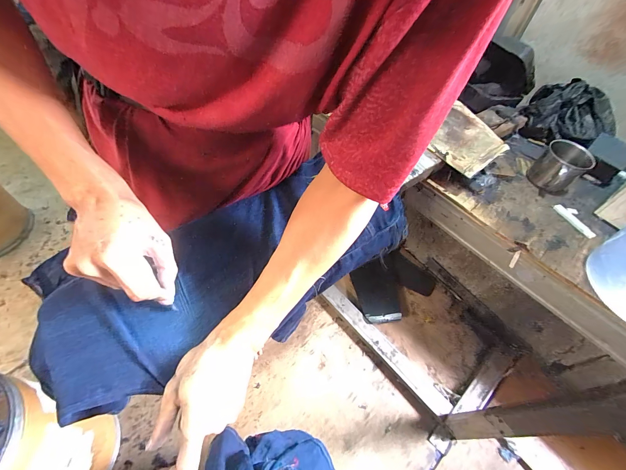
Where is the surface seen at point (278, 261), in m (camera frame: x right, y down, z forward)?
(-0.039, 0.030, 0.329)

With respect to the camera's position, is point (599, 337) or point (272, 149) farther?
point (599, 337)

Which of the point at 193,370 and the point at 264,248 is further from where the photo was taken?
the point at 264,248

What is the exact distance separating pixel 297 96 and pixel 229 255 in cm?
23.2

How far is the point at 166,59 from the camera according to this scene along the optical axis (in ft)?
0.727

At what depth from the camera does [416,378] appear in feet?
3.523

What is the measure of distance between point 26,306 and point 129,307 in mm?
1325

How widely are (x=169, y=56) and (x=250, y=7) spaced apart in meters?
0.078

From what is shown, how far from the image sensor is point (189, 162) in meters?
0.362

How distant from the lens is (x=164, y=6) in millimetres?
183

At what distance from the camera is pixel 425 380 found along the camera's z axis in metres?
1.077

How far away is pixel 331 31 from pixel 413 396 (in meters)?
1.189

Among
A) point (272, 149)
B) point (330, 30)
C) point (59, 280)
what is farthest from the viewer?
point (59, 280)

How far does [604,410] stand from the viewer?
2.902ft

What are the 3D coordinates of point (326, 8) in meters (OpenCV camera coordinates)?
(0.009, -0.148, 0.188)

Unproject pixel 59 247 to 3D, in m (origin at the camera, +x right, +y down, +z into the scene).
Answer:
(-1.248, 0.062, 1.413)

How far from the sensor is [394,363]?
1.095m

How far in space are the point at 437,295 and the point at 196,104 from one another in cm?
127.4

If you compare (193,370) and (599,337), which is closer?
(193,370)

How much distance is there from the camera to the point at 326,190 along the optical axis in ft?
1.025

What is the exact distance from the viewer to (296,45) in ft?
0.694

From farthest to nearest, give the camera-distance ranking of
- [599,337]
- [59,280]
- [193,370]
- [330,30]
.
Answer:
[59,280] → [599,337] → [193,370] → [330,30]

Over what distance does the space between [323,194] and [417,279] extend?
118.1 centimetres
